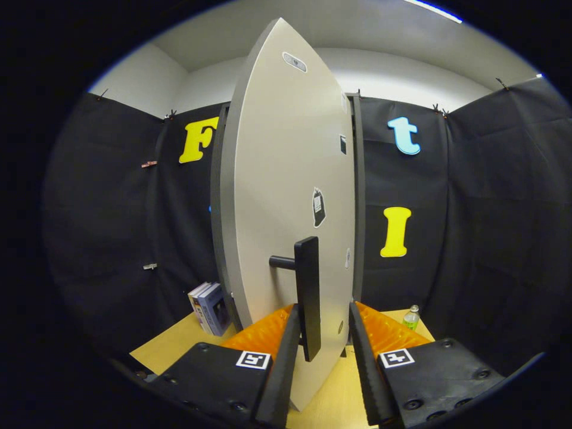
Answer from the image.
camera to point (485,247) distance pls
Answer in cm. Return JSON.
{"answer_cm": 52.6}
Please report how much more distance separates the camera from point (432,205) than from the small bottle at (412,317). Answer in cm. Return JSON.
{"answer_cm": 36.7}
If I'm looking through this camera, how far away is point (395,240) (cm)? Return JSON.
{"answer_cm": 90.3}
